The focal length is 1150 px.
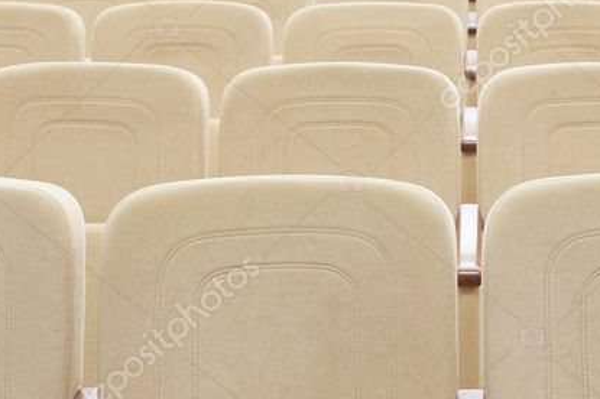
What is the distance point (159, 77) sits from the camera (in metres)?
3.09

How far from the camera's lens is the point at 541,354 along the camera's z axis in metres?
1.98

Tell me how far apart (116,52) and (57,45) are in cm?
20

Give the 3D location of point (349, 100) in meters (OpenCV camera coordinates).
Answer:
(0.13, -0.26, 3.08)

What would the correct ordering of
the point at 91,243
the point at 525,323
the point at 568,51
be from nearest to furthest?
the point at 525,323 → the point at 91,243 → the point at 568,51

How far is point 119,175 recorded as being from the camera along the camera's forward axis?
3.15 m

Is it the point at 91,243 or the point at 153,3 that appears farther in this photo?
the point at 153,3

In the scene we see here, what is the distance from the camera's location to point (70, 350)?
2105 millimetres

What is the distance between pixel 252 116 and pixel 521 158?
0.72 m

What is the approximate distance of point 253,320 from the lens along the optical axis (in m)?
2.06

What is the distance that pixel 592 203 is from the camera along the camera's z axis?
196cm

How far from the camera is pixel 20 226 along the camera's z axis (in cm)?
210

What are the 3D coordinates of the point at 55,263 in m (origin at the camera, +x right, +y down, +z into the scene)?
(-0.42, 0.11, 2.09)

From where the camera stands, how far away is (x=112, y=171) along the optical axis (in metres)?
3.16

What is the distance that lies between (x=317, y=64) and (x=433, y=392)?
50.2 inches

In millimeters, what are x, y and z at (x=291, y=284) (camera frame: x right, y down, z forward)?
(-13, 146, 2050)

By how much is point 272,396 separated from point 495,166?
1.15 m

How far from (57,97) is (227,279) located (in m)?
1.27

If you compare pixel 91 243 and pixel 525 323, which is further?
pixel 91 243

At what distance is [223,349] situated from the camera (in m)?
2.06

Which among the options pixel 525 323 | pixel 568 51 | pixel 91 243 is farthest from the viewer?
pixel 568 51

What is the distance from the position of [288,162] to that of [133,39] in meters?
1.10

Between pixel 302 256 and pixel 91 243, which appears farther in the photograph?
pixel 91 243
